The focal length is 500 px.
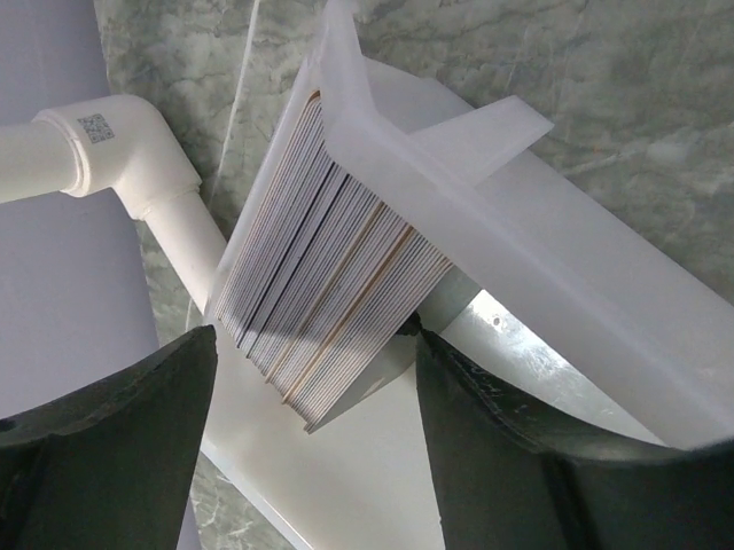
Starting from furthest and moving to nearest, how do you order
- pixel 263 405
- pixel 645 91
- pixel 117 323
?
1. pixel 117 323
2. pixel 263 405
3. pixel 645 91

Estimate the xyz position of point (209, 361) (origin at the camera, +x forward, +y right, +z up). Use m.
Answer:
(0.135, -0.044, -0.024)

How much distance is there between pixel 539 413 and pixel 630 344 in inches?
0.74

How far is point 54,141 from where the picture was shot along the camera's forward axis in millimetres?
169

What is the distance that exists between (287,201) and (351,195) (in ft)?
0.067

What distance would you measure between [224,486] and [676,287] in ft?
0.957

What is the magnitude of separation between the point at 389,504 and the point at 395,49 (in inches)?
5.72

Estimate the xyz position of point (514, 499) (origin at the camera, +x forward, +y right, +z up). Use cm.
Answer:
(6.8, 2.0, -3.1)

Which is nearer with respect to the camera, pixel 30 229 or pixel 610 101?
pixel 610 101

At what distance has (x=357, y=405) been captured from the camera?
179 millimetres

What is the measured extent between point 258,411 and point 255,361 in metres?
0.016

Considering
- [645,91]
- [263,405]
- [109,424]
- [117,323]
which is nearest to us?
[109,424]

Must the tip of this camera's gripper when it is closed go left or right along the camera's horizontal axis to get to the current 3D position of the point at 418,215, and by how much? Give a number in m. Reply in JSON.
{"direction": "right", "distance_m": 0.024}

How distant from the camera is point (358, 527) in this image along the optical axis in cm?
15.1

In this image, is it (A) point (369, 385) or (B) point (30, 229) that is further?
(B) point (30, 229)

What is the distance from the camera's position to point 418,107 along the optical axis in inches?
5.01

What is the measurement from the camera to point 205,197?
8.72 inches

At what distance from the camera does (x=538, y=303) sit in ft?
0.264

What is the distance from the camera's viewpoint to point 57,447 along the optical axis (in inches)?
2.41

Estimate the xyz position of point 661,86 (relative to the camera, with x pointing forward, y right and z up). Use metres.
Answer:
(0.127, 0.073, 0.047)

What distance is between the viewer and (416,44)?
0.151m

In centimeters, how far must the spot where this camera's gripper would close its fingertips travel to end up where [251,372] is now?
3.1

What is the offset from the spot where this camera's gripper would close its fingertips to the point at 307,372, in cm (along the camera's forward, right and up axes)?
(0.3, -0.2, -1.2)

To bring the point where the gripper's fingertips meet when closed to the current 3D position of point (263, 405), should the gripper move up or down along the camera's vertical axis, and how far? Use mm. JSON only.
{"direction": "down", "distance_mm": 24}

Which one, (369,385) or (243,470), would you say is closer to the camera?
(243,470)

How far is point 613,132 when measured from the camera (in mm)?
136

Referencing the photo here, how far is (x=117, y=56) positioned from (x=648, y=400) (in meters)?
0.237
